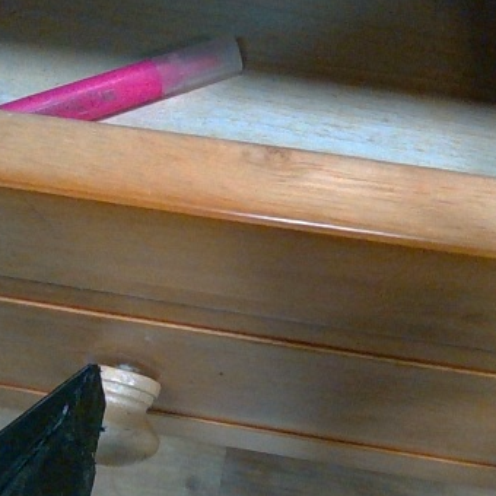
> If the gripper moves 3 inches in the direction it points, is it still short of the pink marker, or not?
Yes.
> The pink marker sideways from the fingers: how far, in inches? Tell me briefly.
Maybe 3.0 inches to the left.
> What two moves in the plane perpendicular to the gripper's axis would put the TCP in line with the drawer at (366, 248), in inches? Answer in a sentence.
Correction is 0.1 inches to the right and 1.3 inches up.
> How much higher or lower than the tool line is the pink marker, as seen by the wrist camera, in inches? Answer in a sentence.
Go 0.5 inches up.
